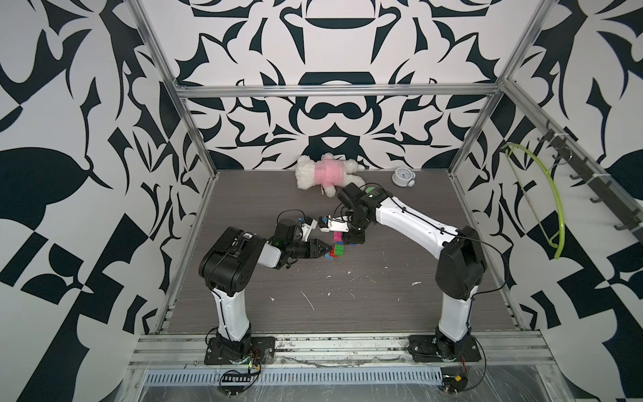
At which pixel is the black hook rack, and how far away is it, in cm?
(589, 178), 61.1 cm
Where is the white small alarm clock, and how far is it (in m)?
(404, 177), 1.160 m
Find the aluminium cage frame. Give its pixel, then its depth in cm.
(519, 365), 73.5 cm
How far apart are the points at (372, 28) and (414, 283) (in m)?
0.856
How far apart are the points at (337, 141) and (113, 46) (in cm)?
79.9
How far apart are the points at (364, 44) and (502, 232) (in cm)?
83.8
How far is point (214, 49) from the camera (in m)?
0.846
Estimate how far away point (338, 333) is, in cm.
79.0
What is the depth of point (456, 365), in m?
0.735
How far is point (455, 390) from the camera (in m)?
0.695
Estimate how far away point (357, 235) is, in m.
0.776
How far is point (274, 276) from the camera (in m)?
0.900
